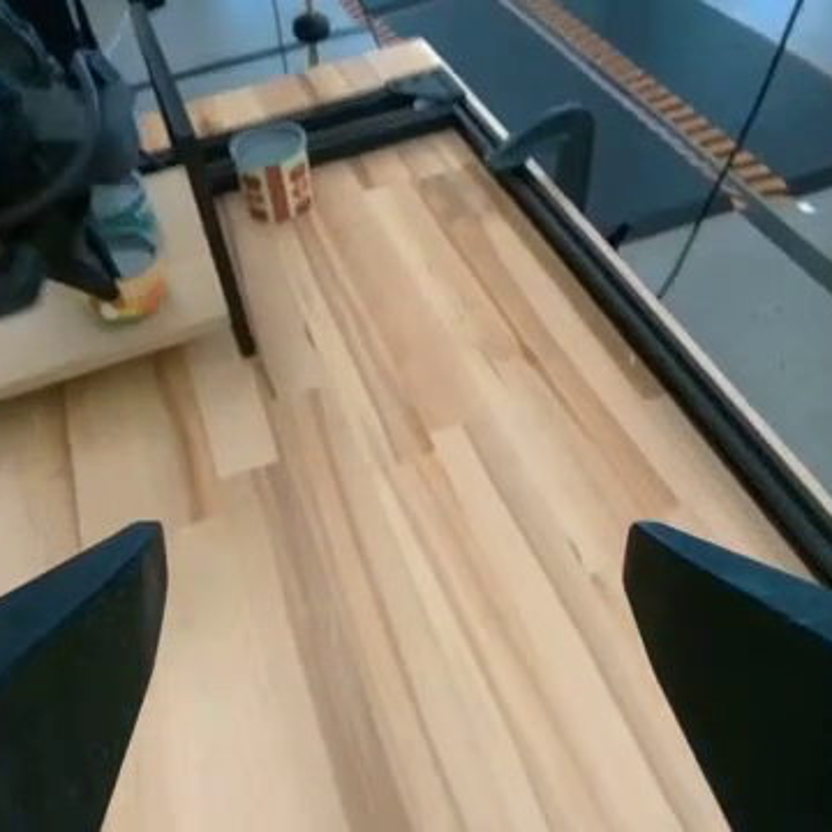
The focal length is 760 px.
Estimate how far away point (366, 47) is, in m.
2.579
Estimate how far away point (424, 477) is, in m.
0.474
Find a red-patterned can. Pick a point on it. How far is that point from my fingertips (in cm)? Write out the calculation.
Where the fingertips would meet: at (407, 550), depth: about 10.9 cm
Red-patterned can: at (273, 169), depth: about 61.6 cm
Forward = object depth - fingertip depth = 61.6 - 10.9 = 50.7 cm
Right of the fingertips: about -6.0 cm
Down from the fingertips: about -22.5 cm
Distance = sqrt(forward^2 + right^2 + down^2) = sqrt(50.7^2 + (-6.0)^2 + (-22.5)^2) = 55.8 cm
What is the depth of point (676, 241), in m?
1.803
